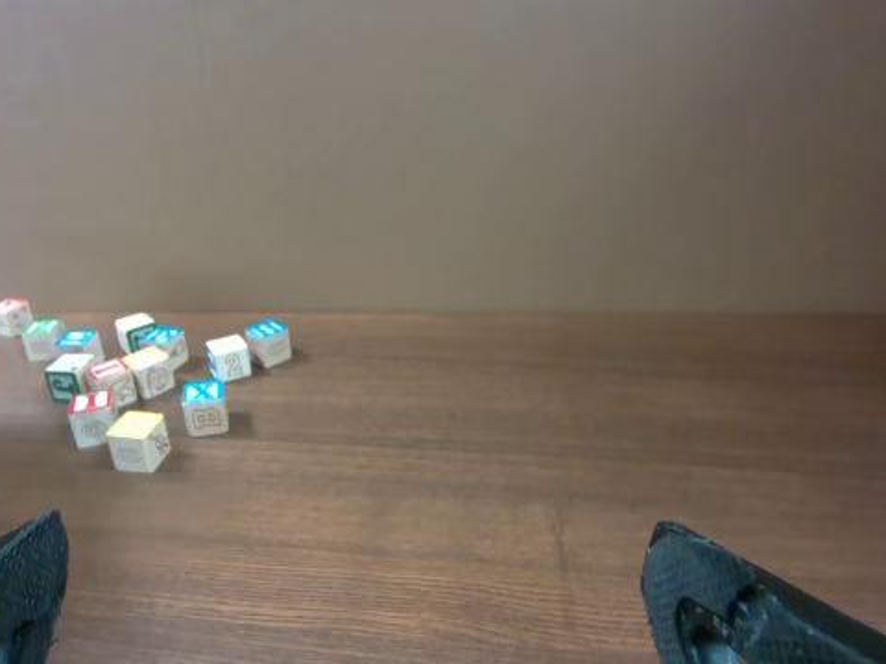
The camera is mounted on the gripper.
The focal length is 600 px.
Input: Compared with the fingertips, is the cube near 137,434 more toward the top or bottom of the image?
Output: The cube near 137,434 is nearer the top of the image than the fingertips.
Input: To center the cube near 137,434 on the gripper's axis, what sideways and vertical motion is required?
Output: It's 14.8 cm to the left and 15.9 cm down.
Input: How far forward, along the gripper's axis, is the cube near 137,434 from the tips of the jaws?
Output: 26.3 cm.
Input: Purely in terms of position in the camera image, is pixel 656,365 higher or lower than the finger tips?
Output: In the camera image, pixel 656,365 appears higher than the finger tips.
